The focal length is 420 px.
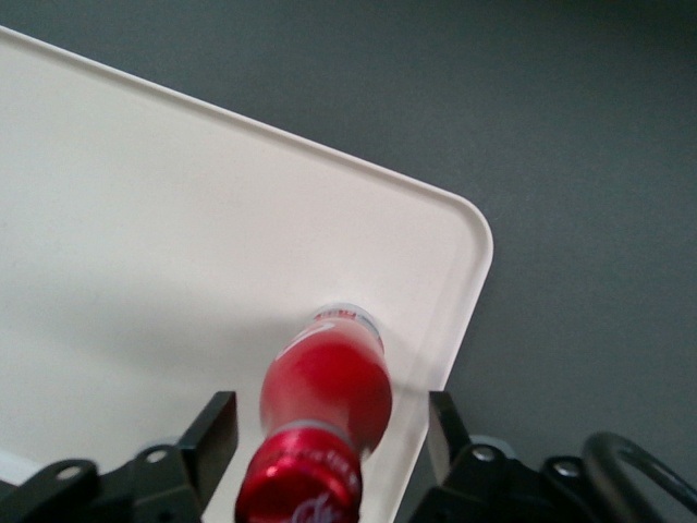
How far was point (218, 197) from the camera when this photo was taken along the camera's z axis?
10.77 inches

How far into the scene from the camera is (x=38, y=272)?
0.272 metres

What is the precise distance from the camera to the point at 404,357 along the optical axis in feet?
0.906

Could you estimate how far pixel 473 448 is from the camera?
104 mm

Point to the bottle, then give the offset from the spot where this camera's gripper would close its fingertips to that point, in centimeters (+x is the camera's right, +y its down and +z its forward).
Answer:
(327, 398), offset (0.1, -0.7, -1.4)

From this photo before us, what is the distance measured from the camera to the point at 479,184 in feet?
0.907

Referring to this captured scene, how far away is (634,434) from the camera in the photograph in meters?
0.279

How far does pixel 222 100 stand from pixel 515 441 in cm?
29.7

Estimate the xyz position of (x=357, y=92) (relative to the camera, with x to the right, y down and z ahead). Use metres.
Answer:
(0.003, -0.111, 0.274)

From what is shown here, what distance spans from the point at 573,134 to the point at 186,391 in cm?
30.7

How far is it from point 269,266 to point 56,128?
0.166 m

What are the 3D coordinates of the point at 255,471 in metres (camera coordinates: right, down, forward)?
(-0.024, 0.051, 0.102)

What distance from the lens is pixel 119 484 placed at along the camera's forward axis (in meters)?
0.095

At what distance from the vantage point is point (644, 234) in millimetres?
278

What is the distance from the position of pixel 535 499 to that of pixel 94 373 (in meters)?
0.278
